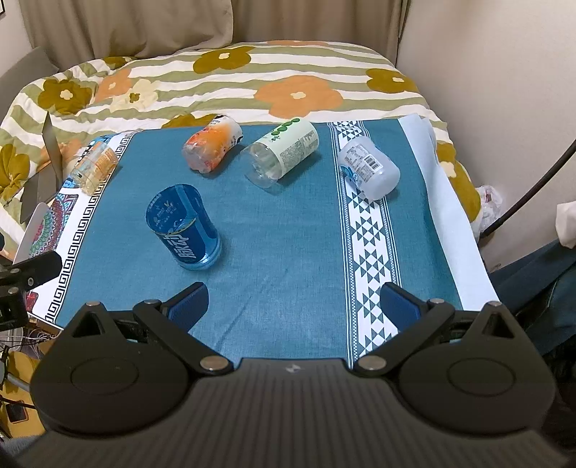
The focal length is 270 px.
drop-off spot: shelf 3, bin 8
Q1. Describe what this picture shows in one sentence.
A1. A black two-fingered gripper is held over a cloth-covered surface with several cups or cup-shaped containers lying or standing on it, in front of a flower-patterned cover.

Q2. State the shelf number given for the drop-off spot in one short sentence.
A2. The drop-off spot is on shelf 3.

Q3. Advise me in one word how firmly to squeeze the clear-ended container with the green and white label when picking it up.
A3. Gently

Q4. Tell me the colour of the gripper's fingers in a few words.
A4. Black.

Q5. Can you tell if the spot at pixel column 496, row 189 is closer to the camera than the teal cloth at column 281, row 230? Reply YES or NO.
A5. NO

